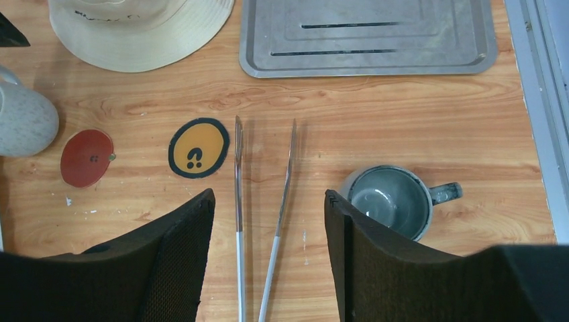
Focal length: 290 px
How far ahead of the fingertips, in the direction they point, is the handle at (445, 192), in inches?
approx. 3.0 in
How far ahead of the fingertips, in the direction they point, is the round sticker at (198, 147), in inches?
approx. 7.4 in
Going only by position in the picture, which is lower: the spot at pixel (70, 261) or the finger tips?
the spot at pixel (70, 261)
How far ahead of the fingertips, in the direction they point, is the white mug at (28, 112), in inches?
approx. 8.0 in
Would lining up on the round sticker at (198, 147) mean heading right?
no
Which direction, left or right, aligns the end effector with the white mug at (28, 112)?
left
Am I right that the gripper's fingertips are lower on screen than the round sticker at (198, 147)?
yes
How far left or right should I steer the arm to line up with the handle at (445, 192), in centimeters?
right: 16.6 cm
